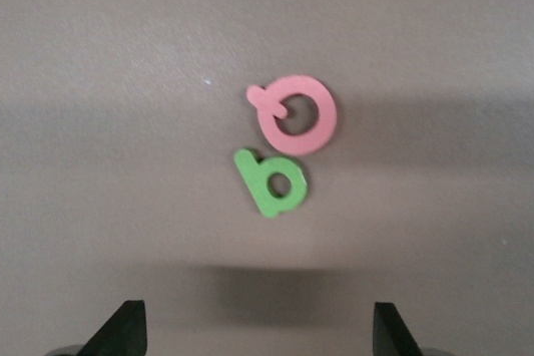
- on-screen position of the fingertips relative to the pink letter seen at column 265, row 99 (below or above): below
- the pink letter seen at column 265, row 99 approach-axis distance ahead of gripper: 0.6 cm
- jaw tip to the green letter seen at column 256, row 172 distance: 6.4 cm
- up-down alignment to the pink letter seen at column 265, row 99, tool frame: up 9.4 cm
